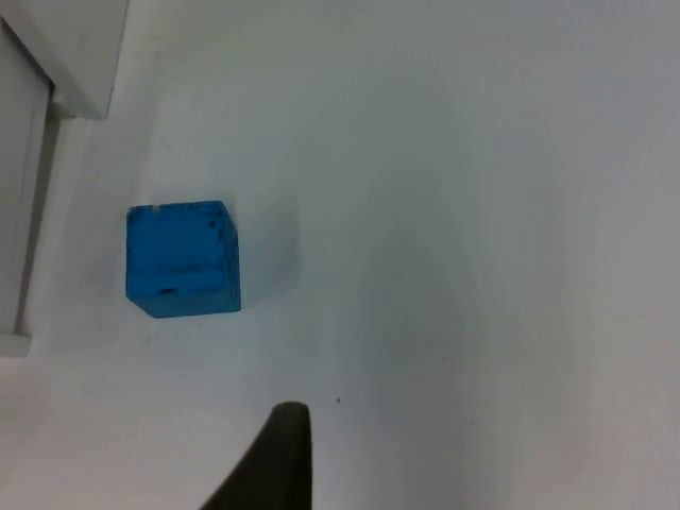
Need the closer of pixel (374, 239) and the block at pixel (183, 260) to the camera.
The block at pixel (183, 260)
For pixel (616, 174) and pixel (187, 288), which is farther from the camera?
Pixel (616, 174)
Depth reading at pixel (470, 390) in centimeters? No need to be exact.
~36 centimeters
Find the distance between pixel (243, 413) and the camera. I need it in centimeters. No need to be exact.
~35 centimeters
Compute the depth of pixel (381, 385) in camera coordinates. I need it in centimeters. No need to be exact.
~36 centimeters
In the actual world, the block at pixel (183, 260) is how far from pixel (64, 374) in centimeters? No need to be exact.
~10 centimeters
